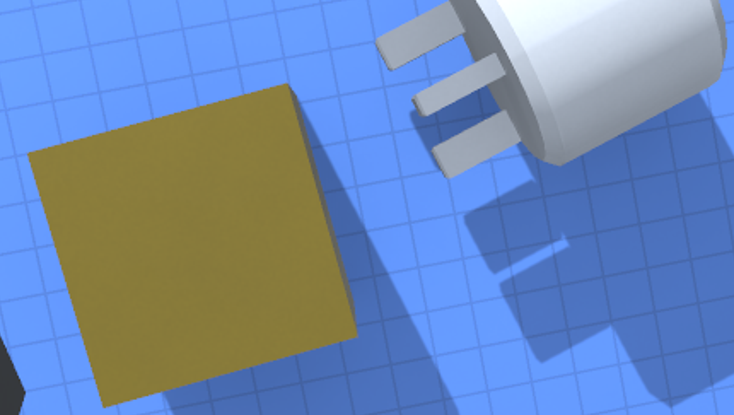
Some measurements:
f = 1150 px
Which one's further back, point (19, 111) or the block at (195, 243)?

Probably point (19, 111).

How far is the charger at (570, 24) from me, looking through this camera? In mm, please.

178 mm.

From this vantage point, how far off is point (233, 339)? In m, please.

Looks like 0.179 m.

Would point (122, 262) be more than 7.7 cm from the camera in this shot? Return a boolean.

true

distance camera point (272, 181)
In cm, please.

About 17.8 cm.

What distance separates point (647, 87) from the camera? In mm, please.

About 185 mm.

